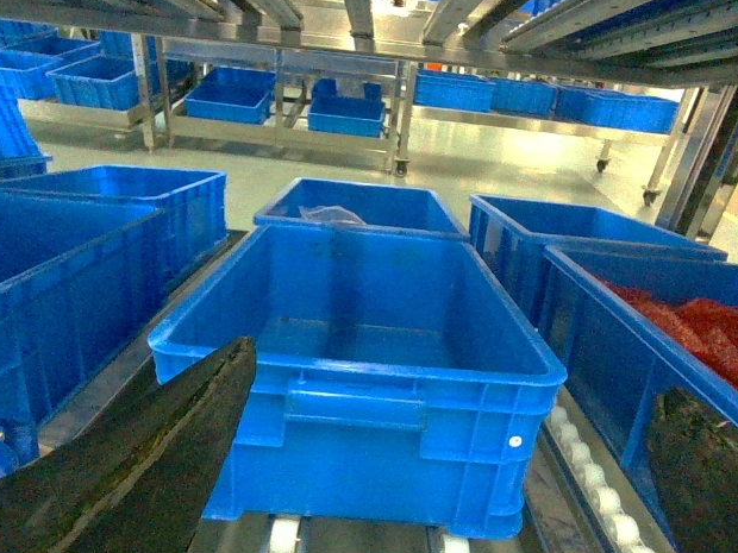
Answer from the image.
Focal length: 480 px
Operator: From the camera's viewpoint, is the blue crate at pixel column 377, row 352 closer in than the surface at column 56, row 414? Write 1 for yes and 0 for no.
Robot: 0
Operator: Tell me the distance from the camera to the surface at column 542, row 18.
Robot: Somewhere near 70.2 cm.
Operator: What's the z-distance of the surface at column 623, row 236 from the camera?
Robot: That's 101.8 cm.
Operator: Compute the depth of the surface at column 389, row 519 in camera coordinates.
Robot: 39.0 cm or so.
